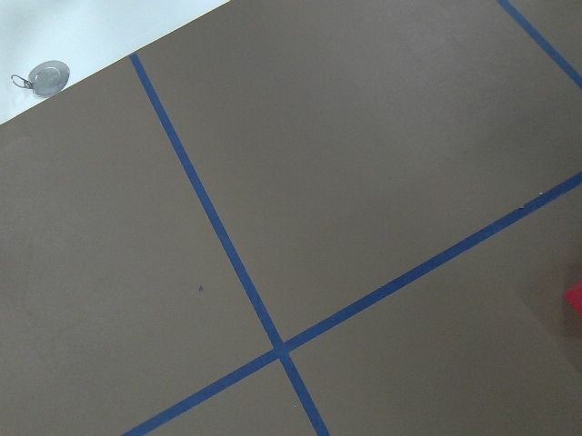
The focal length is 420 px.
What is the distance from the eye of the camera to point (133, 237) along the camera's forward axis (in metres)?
0.452

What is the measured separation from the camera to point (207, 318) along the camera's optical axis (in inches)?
16.39

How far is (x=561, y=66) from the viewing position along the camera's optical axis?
44.8cm

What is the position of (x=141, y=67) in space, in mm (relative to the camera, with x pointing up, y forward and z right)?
(187, 517, -184)

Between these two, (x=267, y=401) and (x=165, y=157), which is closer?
(x=267, y=401)

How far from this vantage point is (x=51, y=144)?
0.500 m

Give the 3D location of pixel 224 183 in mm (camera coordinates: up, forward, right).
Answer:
(40, 457, -73)

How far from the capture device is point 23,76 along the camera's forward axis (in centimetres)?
60.6

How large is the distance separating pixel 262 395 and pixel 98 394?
0.528 ft

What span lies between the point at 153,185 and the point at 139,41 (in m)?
0.270

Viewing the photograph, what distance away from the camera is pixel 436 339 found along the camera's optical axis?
385 mm

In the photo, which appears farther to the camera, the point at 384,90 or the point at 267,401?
the point at 384,90

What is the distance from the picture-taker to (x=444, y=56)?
1.538ft

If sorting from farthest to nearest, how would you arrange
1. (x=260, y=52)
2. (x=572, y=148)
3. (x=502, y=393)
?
(x=260, y=52) → (x=572, y=148) → (x=502, y=393)

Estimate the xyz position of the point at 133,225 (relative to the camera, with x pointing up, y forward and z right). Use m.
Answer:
(-0.006, 0.456, -0.170)

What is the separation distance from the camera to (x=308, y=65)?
48.7cm

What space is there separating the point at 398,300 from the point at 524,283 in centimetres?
11.5

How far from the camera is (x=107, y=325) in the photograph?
42.7 centimetres

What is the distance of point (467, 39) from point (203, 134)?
31.6cm

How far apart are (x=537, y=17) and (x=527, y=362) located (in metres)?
0.372

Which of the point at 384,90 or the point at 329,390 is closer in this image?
the point at 329,390

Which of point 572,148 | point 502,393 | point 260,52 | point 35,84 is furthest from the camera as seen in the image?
point 35,84

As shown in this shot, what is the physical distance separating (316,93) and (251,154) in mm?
102
